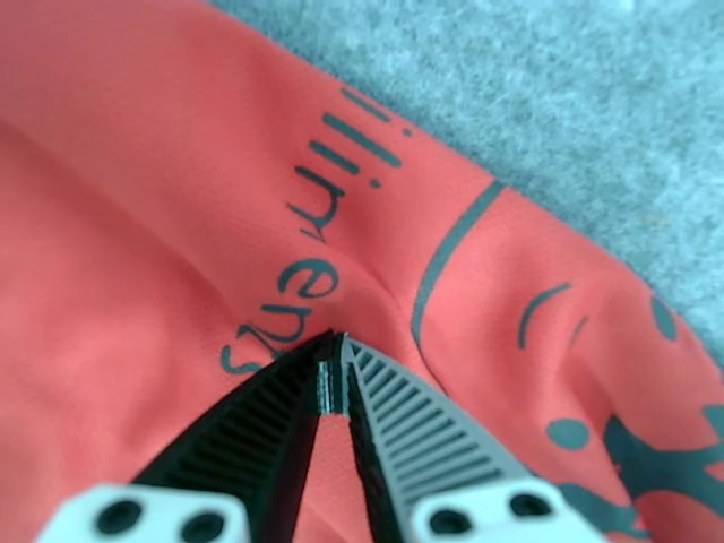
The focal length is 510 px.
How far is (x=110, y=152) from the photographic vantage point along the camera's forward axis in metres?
0.113

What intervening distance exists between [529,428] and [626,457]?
3.0 cm

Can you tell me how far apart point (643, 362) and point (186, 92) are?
0.122 m

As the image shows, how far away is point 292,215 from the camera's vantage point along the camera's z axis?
0.386ft

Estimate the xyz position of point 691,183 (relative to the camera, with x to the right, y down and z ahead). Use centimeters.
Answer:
(6.9, -1.7, 10.6)

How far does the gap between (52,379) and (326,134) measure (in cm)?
9.9

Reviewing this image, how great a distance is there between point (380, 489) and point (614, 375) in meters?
0.076

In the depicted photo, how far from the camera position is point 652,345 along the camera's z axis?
0.402 ft

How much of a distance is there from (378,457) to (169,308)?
2.89 inches

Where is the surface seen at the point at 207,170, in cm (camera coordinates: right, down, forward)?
(-3.2, -2.1, 11.2)

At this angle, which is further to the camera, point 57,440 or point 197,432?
point 57,440

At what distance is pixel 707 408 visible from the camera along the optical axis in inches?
4.92

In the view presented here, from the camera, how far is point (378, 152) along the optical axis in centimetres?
11.2

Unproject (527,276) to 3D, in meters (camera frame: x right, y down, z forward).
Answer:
(0.040, 0.002, 0.118)

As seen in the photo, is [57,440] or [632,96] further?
[57,440]

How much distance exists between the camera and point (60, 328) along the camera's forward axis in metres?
0.133

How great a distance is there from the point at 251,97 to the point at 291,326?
54 mm

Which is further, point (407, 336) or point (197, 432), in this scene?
point (407, 336)

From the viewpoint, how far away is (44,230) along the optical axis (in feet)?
0.406

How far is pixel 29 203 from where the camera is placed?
0.398 feet

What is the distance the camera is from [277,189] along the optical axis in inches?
4.57
